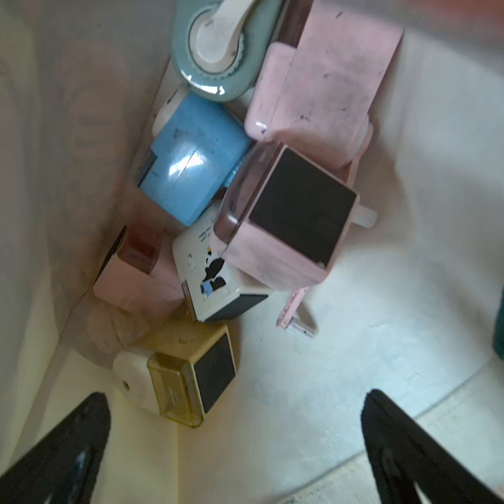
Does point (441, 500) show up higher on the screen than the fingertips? no
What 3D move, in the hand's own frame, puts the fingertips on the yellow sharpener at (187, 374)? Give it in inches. left: 1.4, down: 2.9, forward: 3.0
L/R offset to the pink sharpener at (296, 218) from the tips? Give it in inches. right: 1.1
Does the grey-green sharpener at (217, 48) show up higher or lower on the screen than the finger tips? higher
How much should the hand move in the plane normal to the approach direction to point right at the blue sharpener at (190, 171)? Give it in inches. left: 1.3, up: 1.8
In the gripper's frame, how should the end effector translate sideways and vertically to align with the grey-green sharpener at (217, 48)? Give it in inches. left: 0.5, up: 4.3
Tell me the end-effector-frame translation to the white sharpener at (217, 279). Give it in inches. left: 0.7, down: 1.0, forward: 4.5
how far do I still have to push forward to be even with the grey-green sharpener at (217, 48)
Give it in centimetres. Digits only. 10.7
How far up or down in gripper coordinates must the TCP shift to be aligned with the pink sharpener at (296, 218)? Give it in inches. up: 1.5
